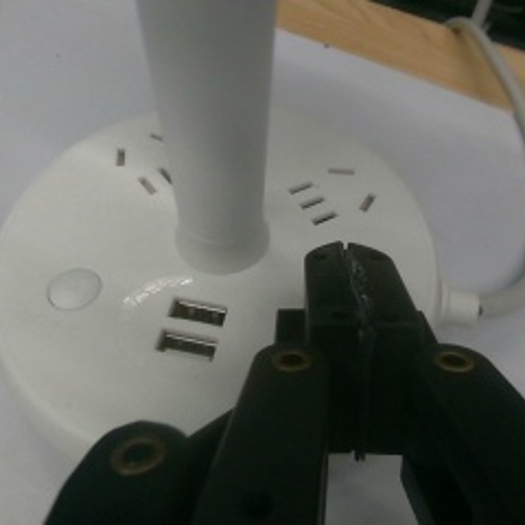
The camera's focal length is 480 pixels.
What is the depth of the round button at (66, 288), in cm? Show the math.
Real size ≈ 1.2 cm
Edges: (47, 288), (99, 288)
Size in pixels = 99 - 47 = 52 px
Distance = focal length × real size / size in pixels = 480 × 1.2 / 52 = 11.1 cm
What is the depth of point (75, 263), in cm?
11.8
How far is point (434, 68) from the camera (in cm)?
27.6
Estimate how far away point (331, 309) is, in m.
0.080
